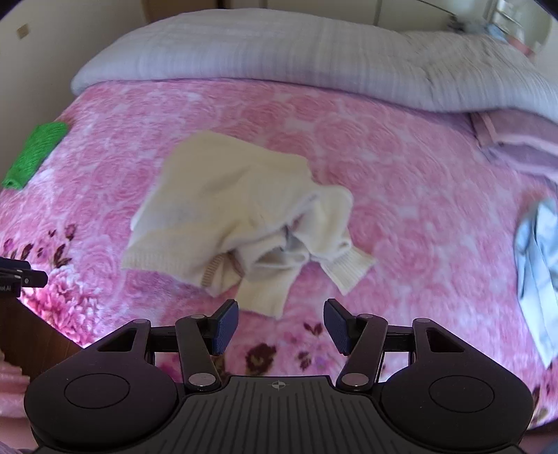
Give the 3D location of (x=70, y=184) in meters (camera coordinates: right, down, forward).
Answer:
(-0.551, -0.158, 0.513)

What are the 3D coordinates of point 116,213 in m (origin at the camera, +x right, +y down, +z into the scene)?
(-0.345, -0.063, 0.472)

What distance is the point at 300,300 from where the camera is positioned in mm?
398

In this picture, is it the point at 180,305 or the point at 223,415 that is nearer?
the point at 223,415

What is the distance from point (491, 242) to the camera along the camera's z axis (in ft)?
1.484

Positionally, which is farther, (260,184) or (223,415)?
(260,184)

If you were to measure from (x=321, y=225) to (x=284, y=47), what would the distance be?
0.600 metres

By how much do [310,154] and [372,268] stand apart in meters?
0.289

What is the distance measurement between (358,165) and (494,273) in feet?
1.306

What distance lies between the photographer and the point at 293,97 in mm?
645

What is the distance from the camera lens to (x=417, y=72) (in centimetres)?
57.7

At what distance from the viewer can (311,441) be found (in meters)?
0.039

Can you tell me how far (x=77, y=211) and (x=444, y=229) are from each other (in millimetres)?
822

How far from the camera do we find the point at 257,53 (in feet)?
2.032

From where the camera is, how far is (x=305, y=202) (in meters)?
0.348

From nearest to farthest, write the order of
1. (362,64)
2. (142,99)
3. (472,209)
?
(472,209) < (362,64) < (142,99)

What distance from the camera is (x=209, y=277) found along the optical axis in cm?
37.3

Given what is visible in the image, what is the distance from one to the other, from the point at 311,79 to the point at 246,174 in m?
0.459

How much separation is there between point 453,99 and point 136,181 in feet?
2.901

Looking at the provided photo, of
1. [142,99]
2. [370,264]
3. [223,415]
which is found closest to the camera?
[223,415]

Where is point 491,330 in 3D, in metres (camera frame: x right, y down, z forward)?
(0.420, 0.171, 0.360)

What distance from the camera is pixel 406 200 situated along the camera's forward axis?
49.9 cm

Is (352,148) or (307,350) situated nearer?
(307,350)
